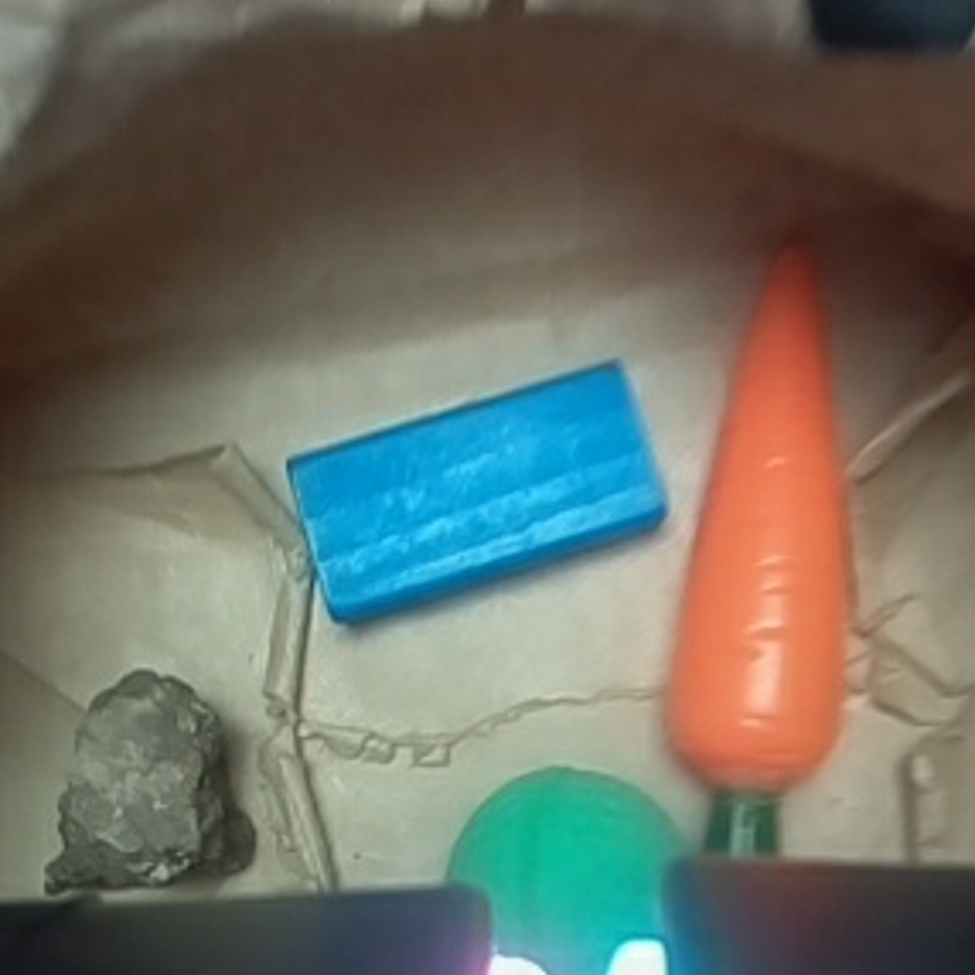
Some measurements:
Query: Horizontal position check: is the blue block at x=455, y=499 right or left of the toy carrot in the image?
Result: left
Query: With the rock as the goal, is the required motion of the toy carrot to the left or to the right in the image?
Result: left
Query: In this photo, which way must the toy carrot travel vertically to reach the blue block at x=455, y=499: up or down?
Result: up
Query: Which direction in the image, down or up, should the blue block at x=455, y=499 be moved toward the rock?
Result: down
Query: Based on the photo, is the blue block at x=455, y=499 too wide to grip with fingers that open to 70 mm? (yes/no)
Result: No.
